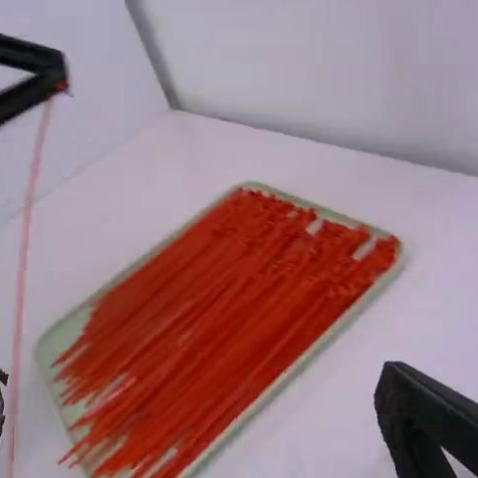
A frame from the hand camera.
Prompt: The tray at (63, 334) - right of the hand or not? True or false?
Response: false

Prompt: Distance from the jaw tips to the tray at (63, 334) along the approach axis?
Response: roughly 12.5 inches

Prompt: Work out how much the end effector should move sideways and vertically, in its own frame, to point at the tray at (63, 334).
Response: left 6.3 inches / down 9.5 inches

